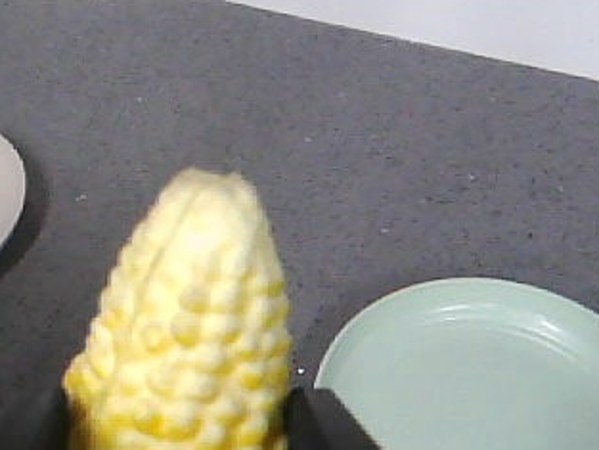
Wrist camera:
The distance from the camera to the point at x=245, y=322 is 10.6 cm.
The camera is separated from the green plate near x=506, y=433 by 54.6 cm.
The 3D distance between the point at x=266, y=119 and the green plate near x=506, y=433 comes to 31.5 cm.
The range from the camera to the point at x=320, y=150 is 72.1 cm.
